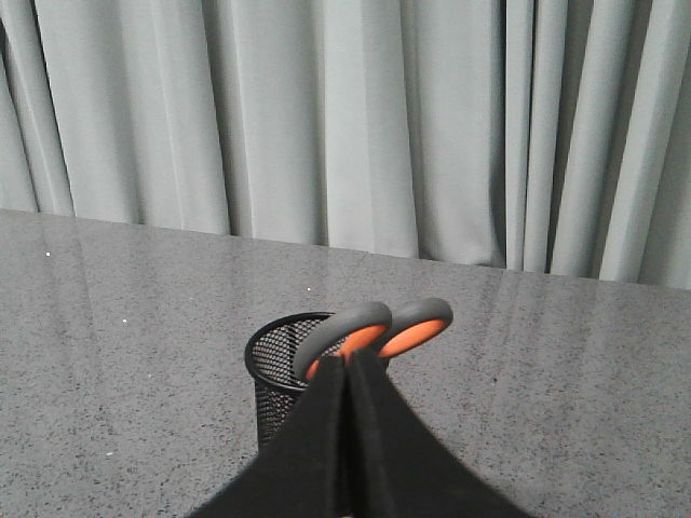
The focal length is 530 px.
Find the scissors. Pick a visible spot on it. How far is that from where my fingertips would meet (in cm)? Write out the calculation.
Where the fingertips would meet: pixel (352, 391), depth ≈ 11.7 cm
Scissors: pixel (368, 324), depth ≈ 22.1 cm
Forward = object depth - fingertip depth = 22.1 - 11.7 = 10.4 cm
Right of the fingertips ≈ 0.7 cm
Down from the fingertips ≈ 0.0 cm
Distance = sqrt(forward^2 + right^2 + down^2) = sqrt(10.4^2 + 0.7^2 + 0.0^2) = 10.4 cm
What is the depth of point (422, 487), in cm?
6.6
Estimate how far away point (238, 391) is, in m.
0.440
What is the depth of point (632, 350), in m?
0.506
